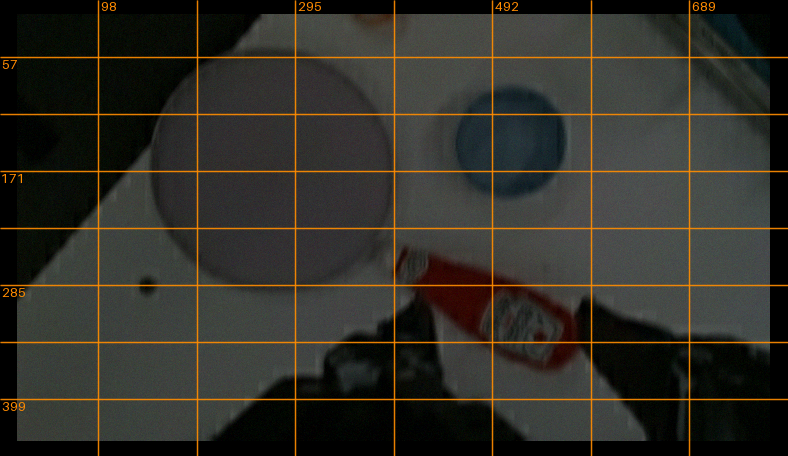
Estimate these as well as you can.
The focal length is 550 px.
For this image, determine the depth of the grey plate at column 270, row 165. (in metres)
It's roughly 0.566 m from the lens.
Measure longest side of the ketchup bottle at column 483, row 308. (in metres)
I'd guess 0.195 m.
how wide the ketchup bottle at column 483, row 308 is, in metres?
Best guess: 0.063 m.
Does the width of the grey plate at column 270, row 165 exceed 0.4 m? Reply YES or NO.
NO
